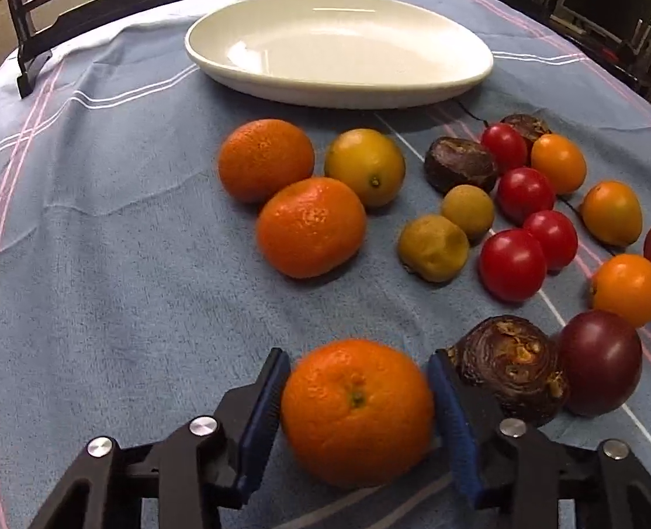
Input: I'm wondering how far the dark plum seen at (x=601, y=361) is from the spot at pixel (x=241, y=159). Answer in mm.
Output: 158 mm
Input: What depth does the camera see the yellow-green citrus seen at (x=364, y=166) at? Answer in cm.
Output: 14.8 cm
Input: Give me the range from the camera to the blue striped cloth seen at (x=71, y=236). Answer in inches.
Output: 5.9 in
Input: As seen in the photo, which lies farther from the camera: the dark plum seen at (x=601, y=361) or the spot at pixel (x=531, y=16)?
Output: The spot at pixel (x=531, y=16)
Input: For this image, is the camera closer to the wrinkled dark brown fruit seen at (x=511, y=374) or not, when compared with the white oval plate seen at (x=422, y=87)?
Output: Yes
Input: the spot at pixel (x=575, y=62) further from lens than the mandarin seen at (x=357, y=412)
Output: Yes
